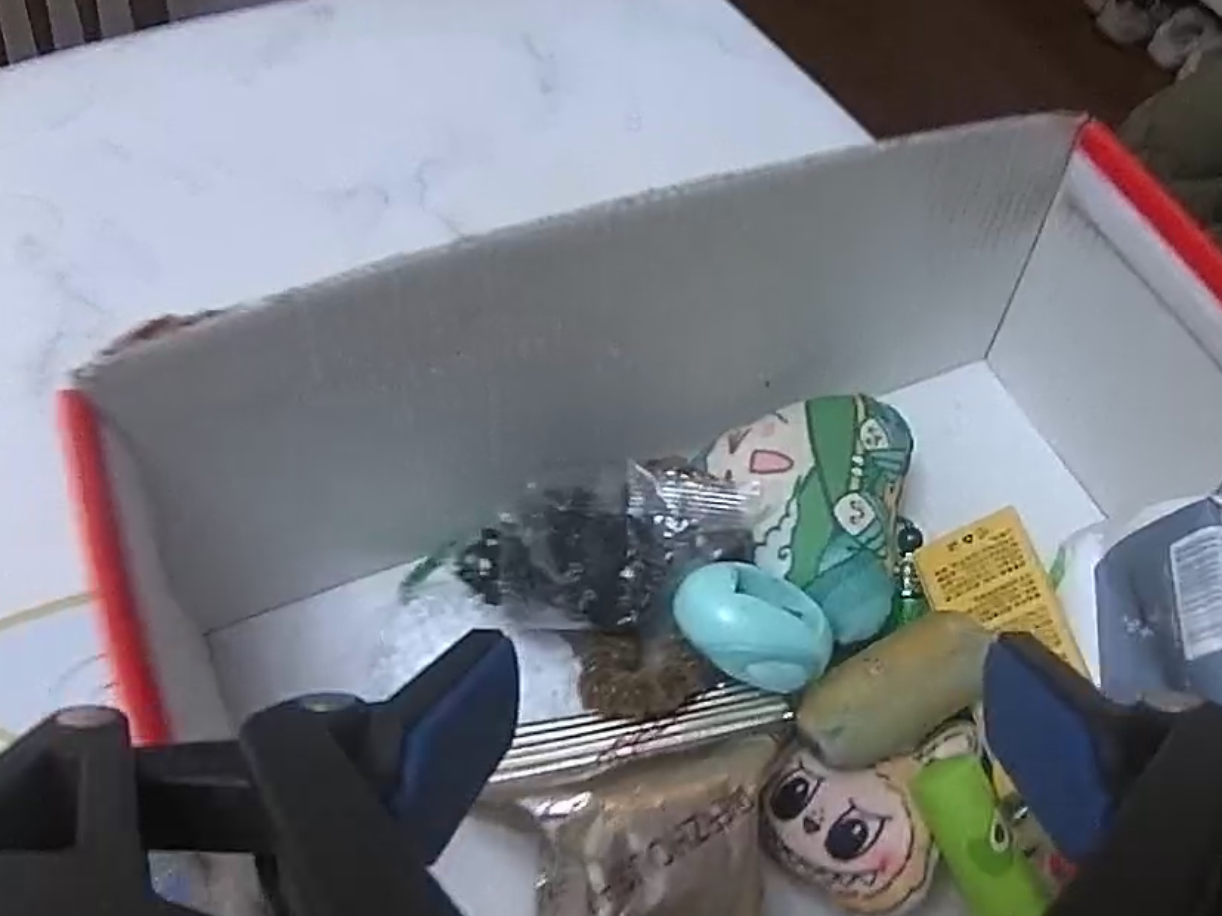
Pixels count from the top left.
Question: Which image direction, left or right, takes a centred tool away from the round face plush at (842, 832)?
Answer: left

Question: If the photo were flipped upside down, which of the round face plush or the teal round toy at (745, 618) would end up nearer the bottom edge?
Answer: the teal round toy

